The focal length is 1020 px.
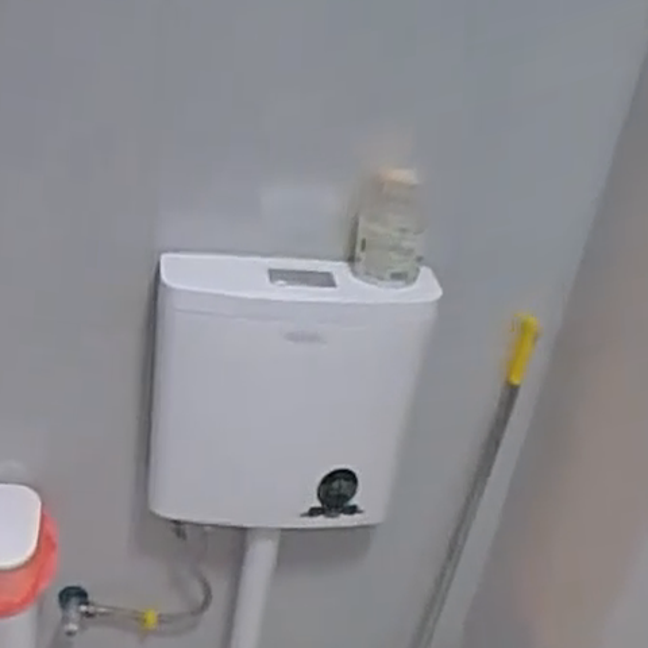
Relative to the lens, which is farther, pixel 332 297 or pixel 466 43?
pixel 332 297

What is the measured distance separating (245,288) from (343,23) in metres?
0.355

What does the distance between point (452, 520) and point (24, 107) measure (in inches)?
35.77

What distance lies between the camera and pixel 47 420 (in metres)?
1.408

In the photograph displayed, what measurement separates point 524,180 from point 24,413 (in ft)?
2.475

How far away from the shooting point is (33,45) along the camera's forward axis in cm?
113.3

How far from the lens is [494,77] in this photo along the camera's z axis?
121.6 cm

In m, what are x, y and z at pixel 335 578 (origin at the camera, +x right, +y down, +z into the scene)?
(0.017, 0.407, 1.631)

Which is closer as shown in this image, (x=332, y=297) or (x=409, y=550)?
(x=332, y=297)

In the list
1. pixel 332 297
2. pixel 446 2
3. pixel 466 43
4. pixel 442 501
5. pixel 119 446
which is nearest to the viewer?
pixel 446 2

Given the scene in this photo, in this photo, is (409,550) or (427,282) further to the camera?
(409,550)

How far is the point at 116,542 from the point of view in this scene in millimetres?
1483

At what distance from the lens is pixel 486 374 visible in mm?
1489

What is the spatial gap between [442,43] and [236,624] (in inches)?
38.37

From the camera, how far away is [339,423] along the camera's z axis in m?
1.339

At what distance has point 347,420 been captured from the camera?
4.389 ft

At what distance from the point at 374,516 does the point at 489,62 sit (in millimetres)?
622

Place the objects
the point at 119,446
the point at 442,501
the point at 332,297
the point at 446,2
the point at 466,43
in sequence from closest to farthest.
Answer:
the point at 446,2
the point at 466,43
the point at 332,297
the point at 119,446
the point at 442,501

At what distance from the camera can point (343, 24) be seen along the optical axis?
1.030 m

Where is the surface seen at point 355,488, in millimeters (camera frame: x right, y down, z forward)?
(42, 223, 1391)

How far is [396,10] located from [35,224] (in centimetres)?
57.9

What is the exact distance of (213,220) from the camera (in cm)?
128.8

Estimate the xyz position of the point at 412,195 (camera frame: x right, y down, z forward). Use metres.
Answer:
(0.106, -0.156, 1.249)
